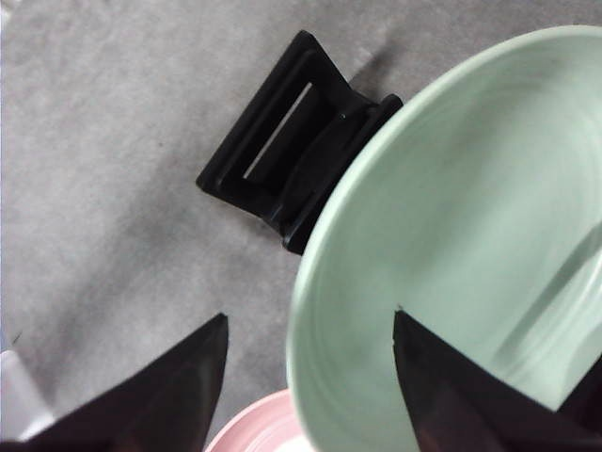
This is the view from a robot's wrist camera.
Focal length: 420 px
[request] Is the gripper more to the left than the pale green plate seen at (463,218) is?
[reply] yes
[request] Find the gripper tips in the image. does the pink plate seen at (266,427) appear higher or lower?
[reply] lower
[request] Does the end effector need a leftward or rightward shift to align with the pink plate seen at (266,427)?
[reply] left
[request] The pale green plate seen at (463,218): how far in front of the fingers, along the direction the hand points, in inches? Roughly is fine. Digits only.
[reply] 3
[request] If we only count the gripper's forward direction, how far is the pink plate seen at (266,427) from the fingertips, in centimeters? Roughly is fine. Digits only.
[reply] 11
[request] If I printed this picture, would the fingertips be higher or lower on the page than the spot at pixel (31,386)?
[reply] higher
